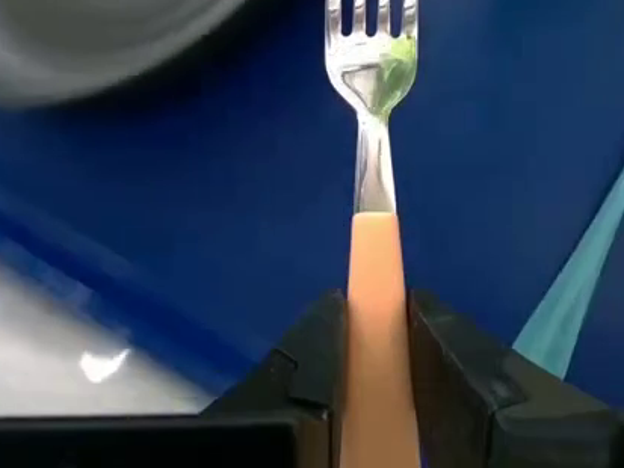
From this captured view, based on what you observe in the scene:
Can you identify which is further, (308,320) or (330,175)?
(330,175)

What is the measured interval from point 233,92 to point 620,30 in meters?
0.158

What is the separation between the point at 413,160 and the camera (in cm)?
19.4

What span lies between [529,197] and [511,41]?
0.064m

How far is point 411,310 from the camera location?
0.094m

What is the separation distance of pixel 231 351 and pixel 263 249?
1.69 inches

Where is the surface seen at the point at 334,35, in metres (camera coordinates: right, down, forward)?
(0.006, -0.054, 0.132)

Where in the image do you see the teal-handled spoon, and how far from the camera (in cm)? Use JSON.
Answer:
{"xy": [615, 189], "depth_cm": 17.1}

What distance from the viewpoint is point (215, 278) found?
0.210 m

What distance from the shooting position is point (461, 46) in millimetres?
195

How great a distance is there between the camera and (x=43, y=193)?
24.2 centimetres

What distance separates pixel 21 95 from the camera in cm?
22.0

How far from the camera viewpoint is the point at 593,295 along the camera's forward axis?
16.9 centimetres

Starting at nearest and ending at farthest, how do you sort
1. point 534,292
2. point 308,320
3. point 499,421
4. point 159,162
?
1. point 499,421
2. point 308,320
3. point 534,292
4. point 159,162

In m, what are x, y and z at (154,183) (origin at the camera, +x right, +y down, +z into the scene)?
(-0.069, -0.023, 0.224)

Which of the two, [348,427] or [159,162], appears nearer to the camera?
[348,427]

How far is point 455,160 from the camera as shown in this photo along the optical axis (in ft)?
0.621
